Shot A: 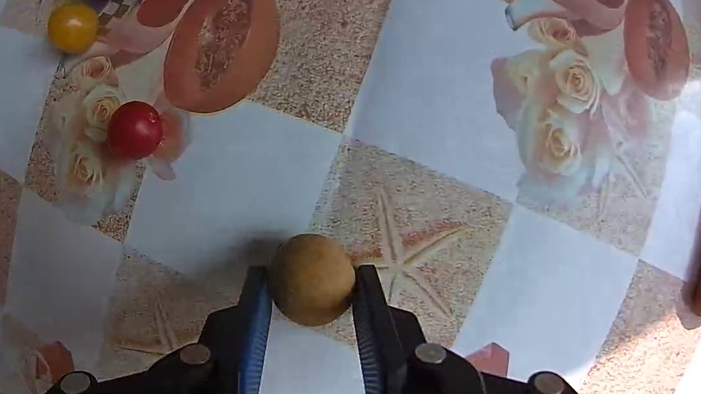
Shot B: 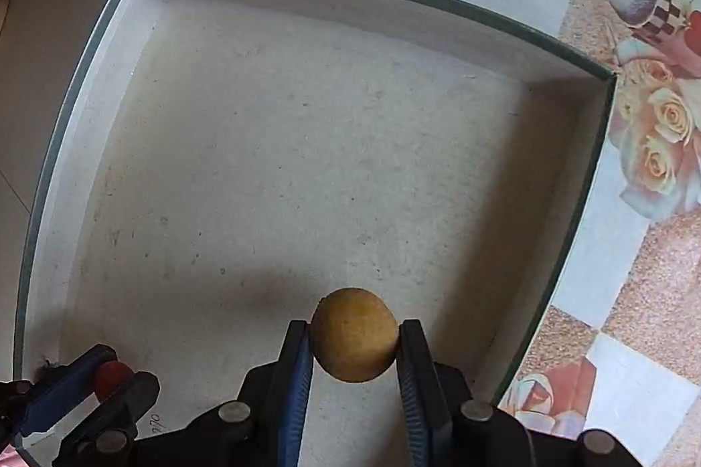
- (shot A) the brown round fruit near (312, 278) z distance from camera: 0.108 meters
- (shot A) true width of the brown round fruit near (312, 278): 0.025 meters
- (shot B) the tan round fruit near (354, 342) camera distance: 0.105 meters
